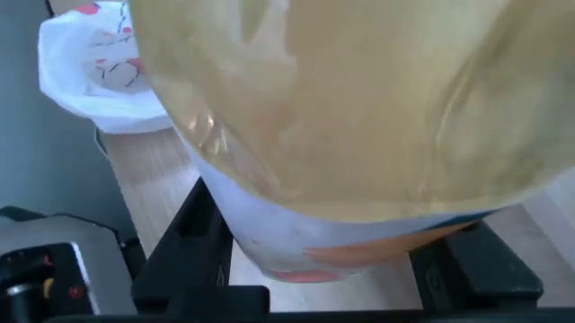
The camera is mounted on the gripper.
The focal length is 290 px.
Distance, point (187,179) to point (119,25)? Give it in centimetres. 22.7 centimetres
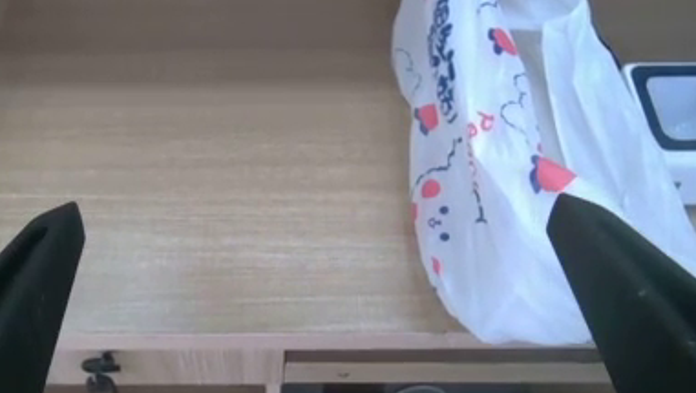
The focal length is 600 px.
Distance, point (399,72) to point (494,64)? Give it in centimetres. 14.6 centimetres
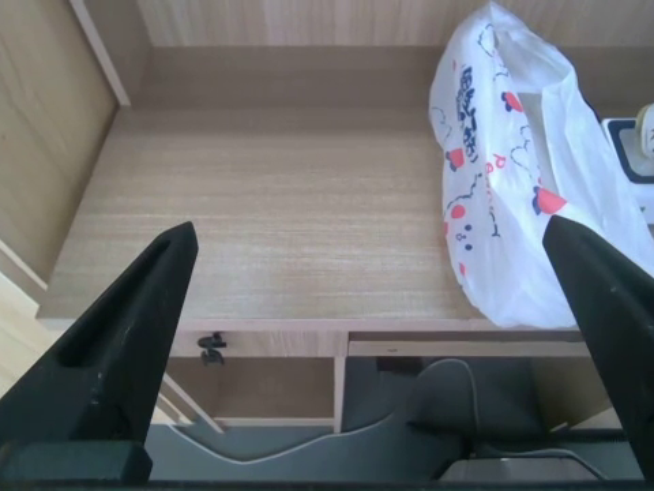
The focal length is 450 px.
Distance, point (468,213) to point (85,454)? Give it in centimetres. 36.8 centimetres
